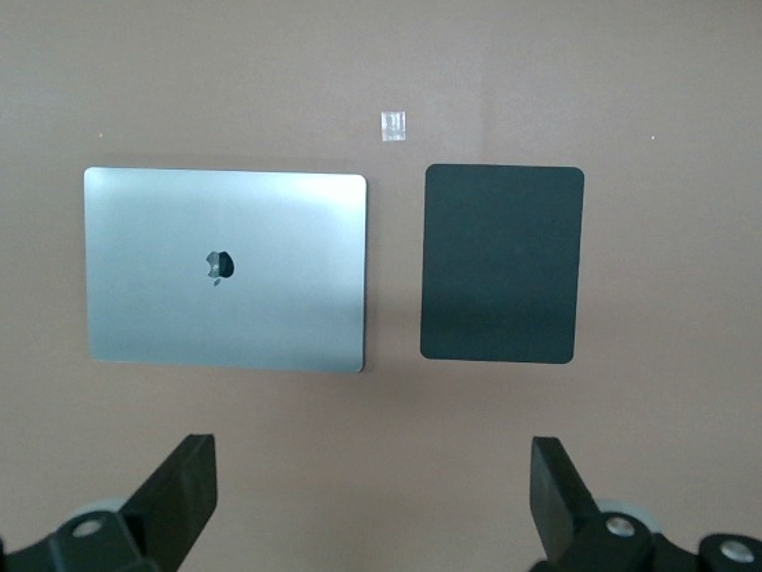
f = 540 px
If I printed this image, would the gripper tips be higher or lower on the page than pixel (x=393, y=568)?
Higher.
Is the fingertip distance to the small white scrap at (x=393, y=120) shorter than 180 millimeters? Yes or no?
No.
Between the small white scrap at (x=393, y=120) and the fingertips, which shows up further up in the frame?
The small white scrap at (x=393, y=120).
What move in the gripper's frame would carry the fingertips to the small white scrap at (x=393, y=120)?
5 millimeters left / 158 millimeters up / 400 millimeters forward.
